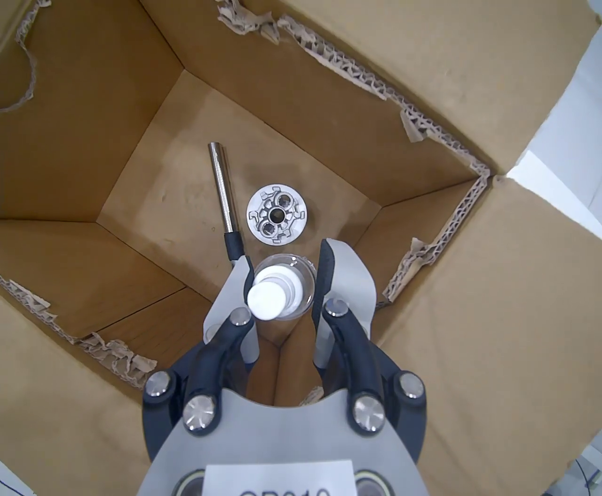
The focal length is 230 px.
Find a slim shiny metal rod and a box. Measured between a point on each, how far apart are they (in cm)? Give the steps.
Slim shiny metal rod: pixel (216, 152), depth: about 25.6 cm
Box: pixel (490, 283), depth: about 12.5 cm
Offset across the image: about 23.6 cm
Depth offset = 25.6 - 12.5 = 13.1 cm
Total distance = sqrt(offset across the image^2 + depth offset^2) = sqrt(23.6^2 + 13.1^2) = 27.0 cm
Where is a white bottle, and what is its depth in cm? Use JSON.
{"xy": [281, 293], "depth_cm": 8.8}
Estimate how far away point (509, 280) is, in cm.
12.3
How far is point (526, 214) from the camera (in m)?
0.121
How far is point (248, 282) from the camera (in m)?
0.105
